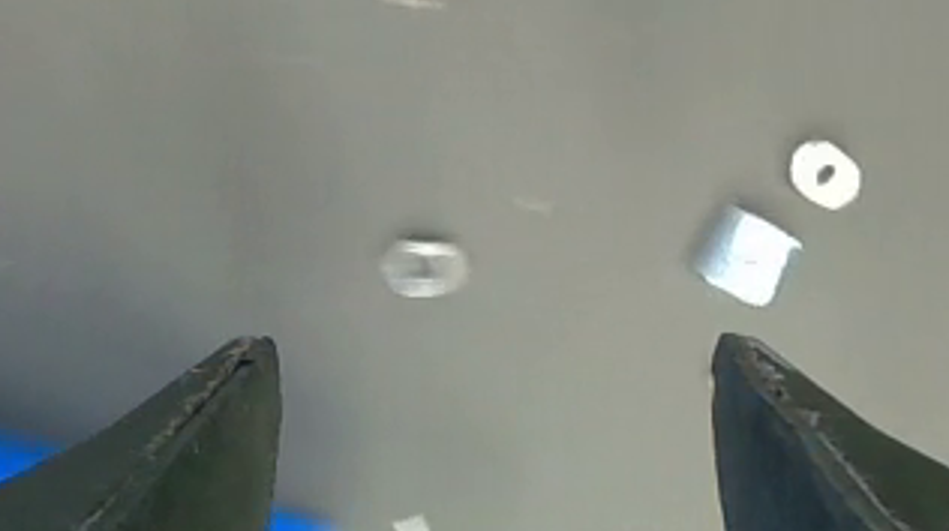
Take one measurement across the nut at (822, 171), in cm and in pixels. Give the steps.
Physical span ≈ 1.9 cm
Edges: (798, 147), (851, 200)
Apparent span = sqrt((851 - 798)^2 + (200 - 147)^2) = 75 px
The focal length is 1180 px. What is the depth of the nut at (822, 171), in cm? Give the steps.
Depth = focal length * physical span / apparent span = 1180 * 1.9 / 75 = 29.9 cm
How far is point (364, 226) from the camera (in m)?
0.28
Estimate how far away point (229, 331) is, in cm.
28.5
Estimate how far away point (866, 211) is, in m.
0.29
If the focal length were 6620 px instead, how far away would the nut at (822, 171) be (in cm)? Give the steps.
Depth = focal length * physical span / apparent span = 6620 * 1.9 / 75 = 167.7 cm
